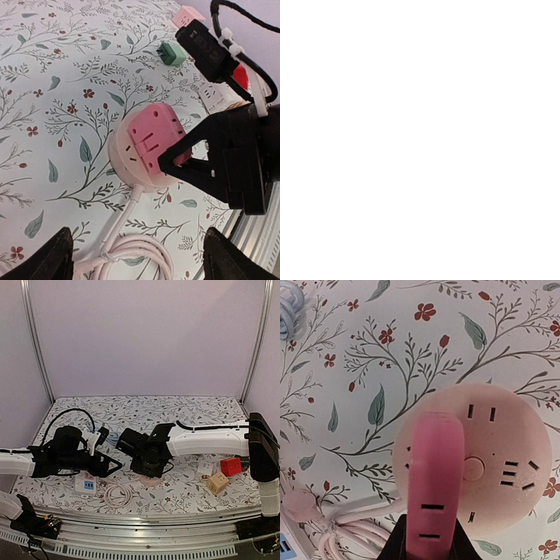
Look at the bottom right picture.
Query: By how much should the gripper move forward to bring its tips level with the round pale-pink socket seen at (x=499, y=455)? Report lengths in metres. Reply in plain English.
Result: The remaining forward travel before the fingers are even with the round pale-pink socket seen at (x=499, y=455) is 0.027 m.
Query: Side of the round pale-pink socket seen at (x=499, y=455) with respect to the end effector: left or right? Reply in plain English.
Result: Relative to the end effector, the round pale-pink socket seen at (x=499, y=455) falls on the right.
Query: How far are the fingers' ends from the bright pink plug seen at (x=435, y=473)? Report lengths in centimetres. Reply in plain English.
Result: Straight-line range from the fingertips to the bright pink plug seen at (x=435, y=473): 5.1 cm.
